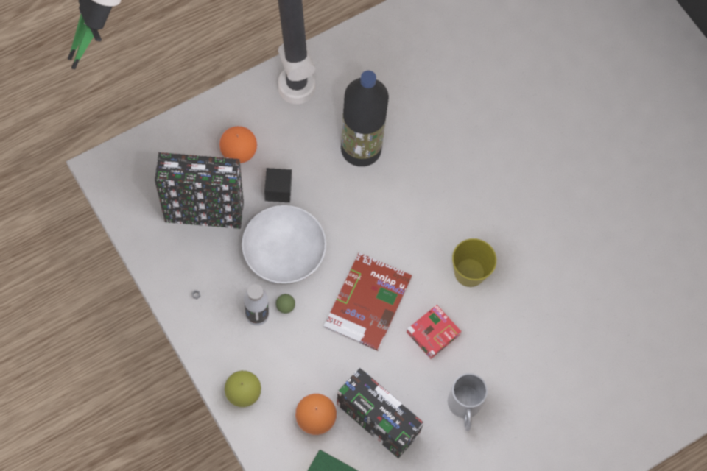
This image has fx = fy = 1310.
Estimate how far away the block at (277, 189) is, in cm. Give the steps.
True size ≈ 6.9 cm
Edge pixels: (277, 202), (279, 168)
Size in the image = √((279 − 277)² + (202 − 168)²) = 34 px
Distance from the camera = focal length × true size ÷ size in the image = 1310 × 6.9 ÷ 34 = 265.9 cm
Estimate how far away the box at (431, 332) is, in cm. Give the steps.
True size ≈ 8.5 cm
Edge pixels: (417, 345), (449, 318)
Size in the image = √((449 − 417)² + (345 − 318)²) = 42 px
Distance from the camera = focal length × true size ÷ size in the image = 1310 × 8.5 ÷ 42 = 265.1 cm
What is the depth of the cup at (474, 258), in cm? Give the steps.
True size ≈ 9.9 cm
Edge pixels: (474, 238), (474, 286)
Size in the image = 286 − 238 = 48 px
Distance from the camera = focal length × true size ÷ size in the image = 1310 × 9.9 ÷ 48 = 270.2 cm
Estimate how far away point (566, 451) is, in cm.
255.9
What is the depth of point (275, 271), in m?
2.669
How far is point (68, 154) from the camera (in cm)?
346.6
